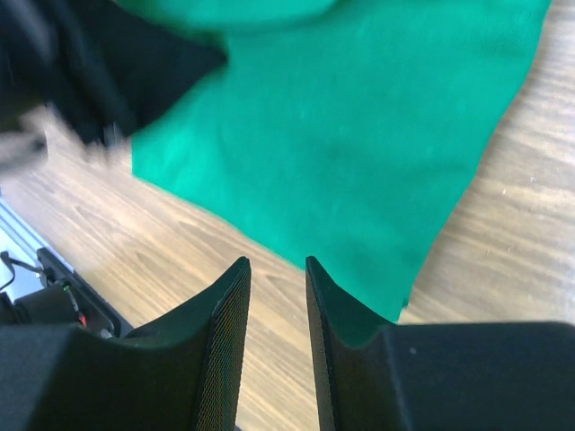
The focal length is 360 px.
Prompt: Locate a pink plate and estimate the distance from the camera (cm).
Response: no pink plate in view

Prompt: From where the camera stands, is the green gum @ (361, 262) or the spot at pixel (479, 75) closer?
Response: not in frame

Prompt: How far away from the viewer does the green cloth @ (359, 117) sit, in cm? No need to be exact. Leave out the unit.
Response: 18

Prompt: More than 31 centimetres between the camera and the spot at pixel (536, 61)? Reply YES or NO.
Response: NO

Prompt: Do you think the spot at pixel (186, 46) or the spot at pixel (458, 343) is closer to the camera?
Response: spot at pixel (458, 343)

